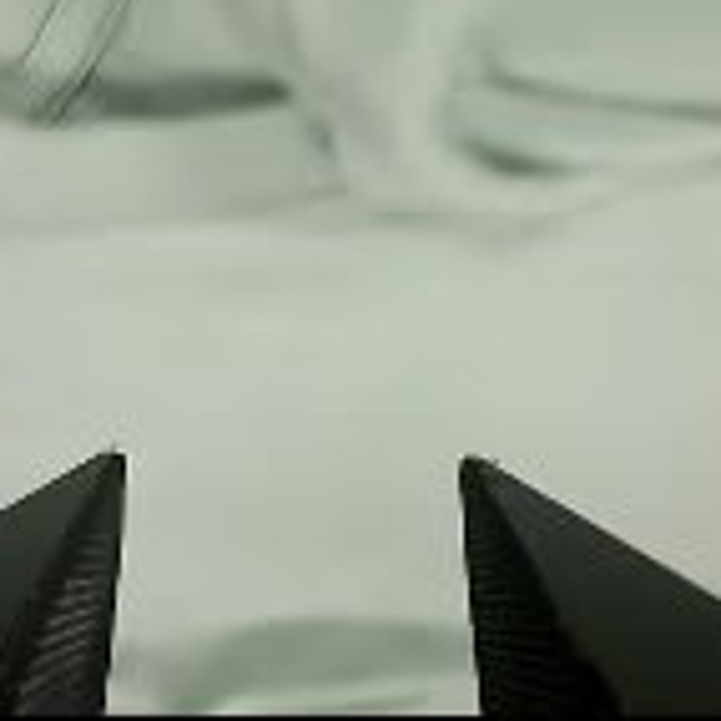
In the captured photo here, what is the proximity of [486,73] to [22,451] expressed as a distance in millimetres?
127

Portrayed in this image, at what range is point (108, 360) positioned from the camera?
25.2 cm

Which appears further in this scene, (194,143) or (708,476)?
(708,476)

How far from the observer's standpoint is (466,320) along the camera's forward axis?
26.9cm

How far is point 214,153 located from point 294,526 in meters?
0.10

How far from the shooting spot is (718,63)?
242 millimetres

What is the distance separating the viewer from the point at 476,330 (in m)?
0.27

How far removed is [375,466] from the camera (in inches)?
11.39

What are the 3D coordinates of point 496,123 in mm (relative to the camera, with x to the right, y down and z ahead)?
(27, -47, 239)

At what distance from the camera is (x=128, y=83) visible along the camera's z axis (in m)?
0.21

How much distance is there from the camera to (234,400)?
0.27 metres

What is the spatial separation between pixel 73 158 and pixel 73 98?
12 millimetres

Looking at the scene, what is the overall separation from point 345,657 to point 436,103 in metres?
0.16

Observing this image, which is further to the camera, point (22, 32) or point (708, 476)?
point (708, 476)

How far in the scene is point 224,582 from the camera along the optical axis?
0.30 metres

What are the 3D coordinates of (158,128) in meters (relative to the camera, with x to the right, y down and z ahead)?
(-0.037, -0.043, 0.222)

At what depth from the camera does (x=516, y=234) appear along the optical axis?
257mm

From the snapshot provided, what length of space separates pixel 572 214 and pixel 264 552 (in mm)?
111

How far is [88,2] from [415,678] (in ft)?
0.70

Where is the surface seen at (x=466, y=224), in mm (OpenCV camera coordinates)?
(22, -28, 252)
